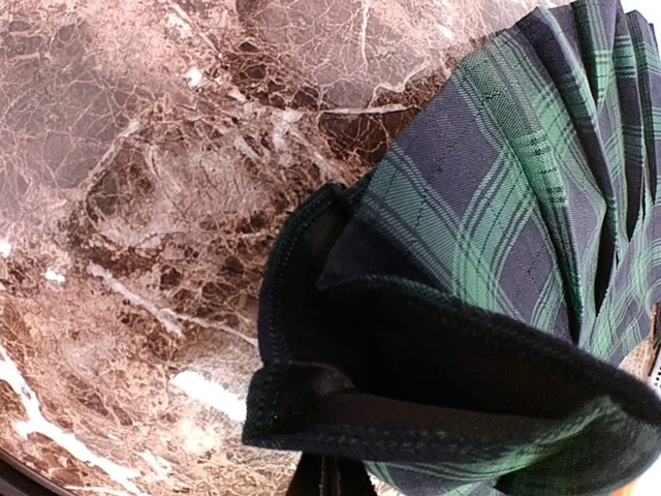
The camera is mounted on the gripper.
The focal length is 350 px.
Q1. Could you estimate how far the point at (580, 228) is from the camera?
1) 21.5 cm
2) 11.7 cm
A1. 1)

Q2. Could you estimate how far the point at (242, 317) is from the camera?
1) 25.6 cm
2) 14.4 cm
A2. 2)

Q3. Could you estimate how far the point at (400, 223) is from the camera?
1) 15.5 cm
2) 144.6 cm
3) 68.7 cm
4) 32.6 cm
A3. 1)

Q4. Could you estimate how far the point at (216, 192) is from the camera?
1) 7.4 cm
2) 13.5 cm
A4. 2)

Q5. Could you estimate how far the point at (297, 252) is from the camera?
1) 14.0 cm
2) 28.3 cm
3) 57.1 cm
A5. 1)

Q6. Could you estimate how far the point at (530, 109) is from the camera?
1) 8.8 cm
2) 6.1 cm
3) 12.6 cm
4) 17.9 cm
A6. 4)

